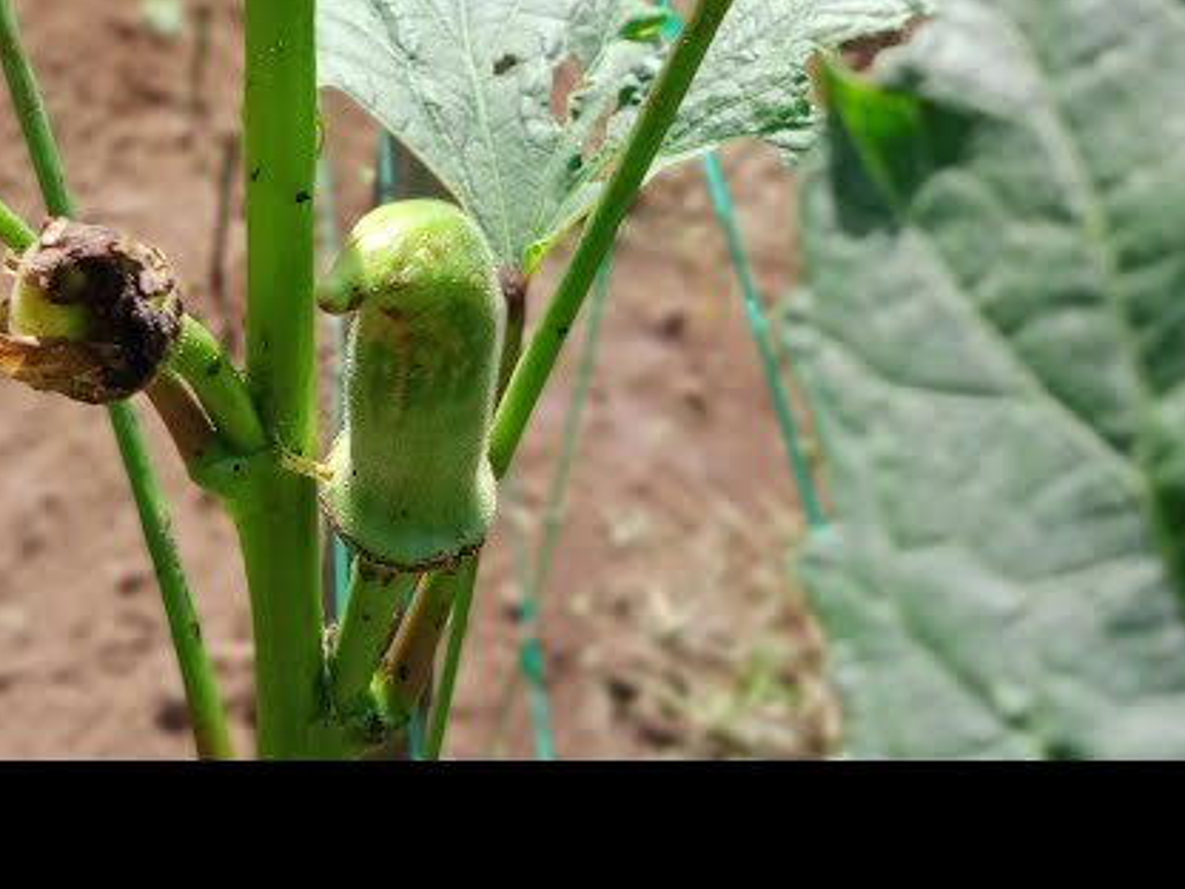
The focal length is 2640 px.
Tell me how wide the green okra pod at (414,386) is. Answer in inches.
0.9 inches
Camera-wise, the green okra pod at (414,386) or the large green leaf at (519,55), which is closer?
the green okra pod
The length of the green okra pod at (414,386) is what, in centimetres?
5.9 centimetres
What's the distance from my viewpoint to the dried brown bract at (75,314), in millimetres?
399 millimetres
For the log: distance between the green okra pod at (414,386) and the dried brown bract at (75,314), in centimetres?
5.6 centimetres
